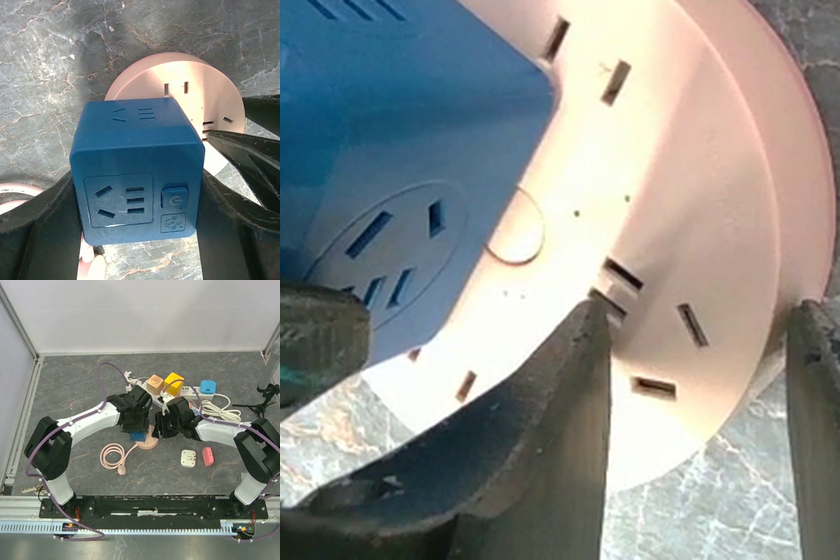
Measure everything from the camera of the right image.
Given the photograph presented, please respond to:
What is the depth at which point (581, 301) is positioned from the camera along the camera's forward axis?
147 millimetres

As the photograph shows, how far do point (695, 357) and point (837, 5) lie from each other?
6.4 centimetres

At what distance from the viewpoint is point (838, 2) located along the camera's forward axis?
146 mm

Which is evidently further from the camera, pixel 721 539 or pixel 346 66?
pixel 721 539

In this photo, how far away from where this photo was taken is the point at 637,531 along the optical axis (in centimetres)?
20.1

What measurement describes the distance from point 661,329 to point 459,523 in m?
0.089

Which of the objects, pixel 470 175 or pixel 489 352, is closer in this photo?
pixel 470 175

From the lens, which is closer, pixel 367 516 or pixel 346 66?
pixel 367 516

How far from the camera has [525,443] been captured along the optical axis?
9.1cm

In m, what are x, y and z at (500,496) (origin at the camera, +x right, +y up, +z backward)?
(-0.004, -0.017, -0.076)

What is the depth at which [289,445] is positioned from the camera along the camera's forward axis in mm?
257

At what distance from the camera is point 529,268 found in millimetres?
158

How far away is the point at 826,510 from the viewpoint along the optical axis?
9.5 centimetres

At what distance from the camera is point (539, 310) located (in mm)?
159

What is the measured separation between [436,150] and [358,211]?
13 millimetres

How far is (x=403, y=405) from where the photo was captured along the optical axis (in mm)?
180

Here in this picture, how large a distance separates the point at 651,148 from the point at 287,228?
55 mm

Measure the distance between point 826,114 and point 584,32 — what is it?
0.147ft

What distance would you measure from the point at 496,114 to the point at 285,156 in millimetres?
36

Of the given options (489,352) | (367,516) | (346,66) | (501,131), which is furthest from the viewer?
(489,352)

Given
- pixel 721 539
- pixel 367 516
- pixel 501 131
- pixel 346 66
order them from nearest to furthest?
pixel 367 516, pixel 346 66, pixel 501 131, pixel 721 539

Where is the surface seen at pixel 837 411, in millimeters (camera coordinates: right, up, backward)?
(29, -14, -95)

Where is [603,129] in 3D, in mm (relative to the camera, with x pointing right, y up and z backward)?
(7, 24, -145)
